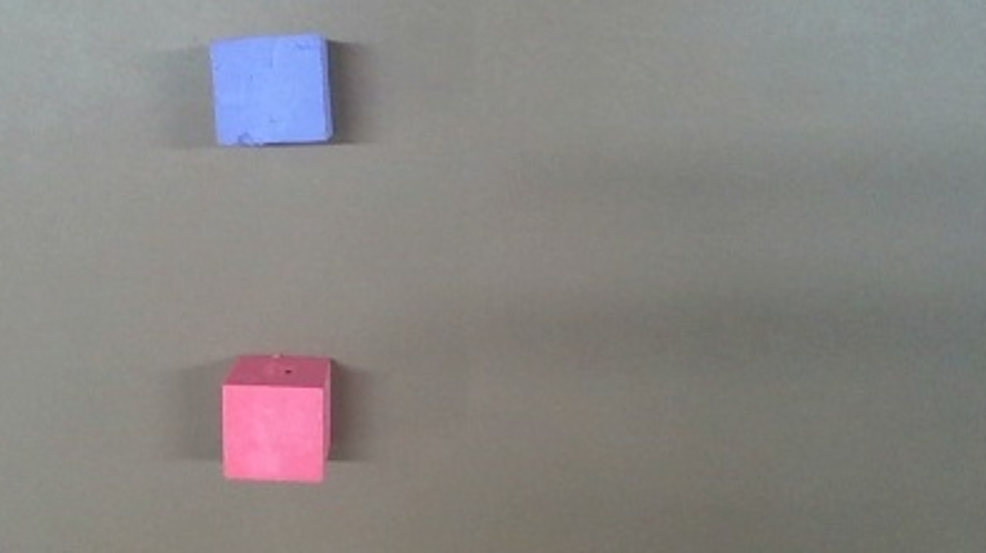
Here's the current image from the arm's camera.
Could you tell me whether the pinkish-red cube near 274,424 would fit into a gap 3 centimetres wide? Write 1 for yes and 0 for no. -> 0
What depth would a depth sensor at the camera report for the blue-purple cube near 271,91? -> 53.9 centimetres or so.
